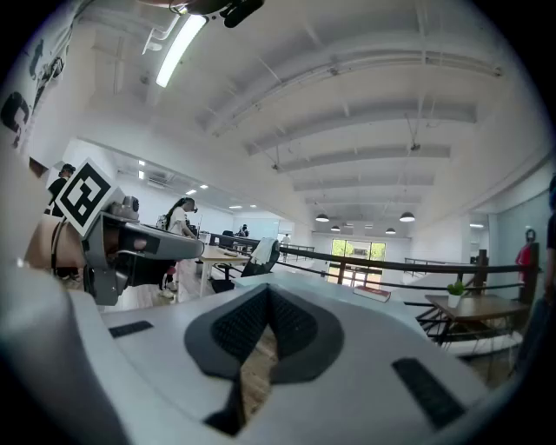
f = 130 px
The spot at pixel (x=171, y=185) has a depth from the camera of 5.42 meters.
Weighing the spot at pixel (x=264, y=182) against the spot at pixel (x=301, y=182) for camera distance, the nearer is the spot at pixel (x=264, y=182).
Between the spot at pixel (x=240, y=104) and the spot at pixel (x=288, y=237), the one that comes first in depth is the spot at pixel (x=240, y=104).
From the look of it, the spot at pixel (x=174, y=191) is 5.66 meters from the camera.
A string stretched from the spot at pixel (x=264, y=182) to the spot at pixel (x=301, y=182) would measure 1.94 meters.
From the lens, the spot at pixel (x=328, y=251) is about 6.00 meters away.
The direct distance between the spot at pixel (x=171, y=185) and the spot at pixel (x=288, y=237) works out to 6.25 meters.
